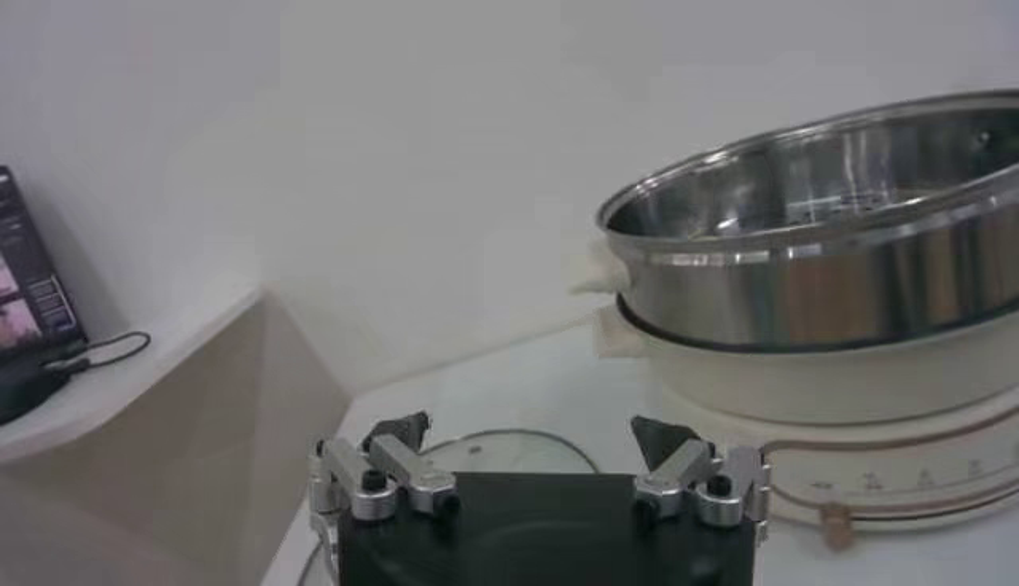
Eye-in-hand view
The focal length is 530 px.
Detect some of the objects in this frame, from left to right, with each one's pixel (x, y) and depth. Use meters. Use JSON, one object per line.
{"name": "black monitor", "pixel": [37, 317], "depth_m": 0.723}
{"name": "electric steamer pot", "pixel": [857, 266], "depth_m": 0.268}

